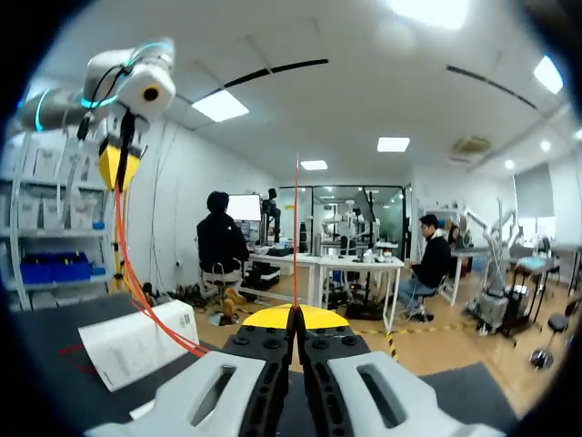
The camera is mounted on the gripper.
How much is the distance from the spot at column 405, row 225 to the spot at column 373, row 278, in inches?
96.4 in.
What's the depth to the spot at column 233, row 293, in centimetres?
180.0 cm.
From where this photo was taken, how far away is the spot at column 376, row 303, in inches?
89.5 in.
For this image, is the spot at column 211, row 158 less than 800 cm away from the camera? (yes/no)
Yes.
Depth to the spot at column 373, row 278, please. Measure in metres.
3.529 m.
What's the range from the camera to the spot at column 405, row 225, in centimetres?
500.4 cm.
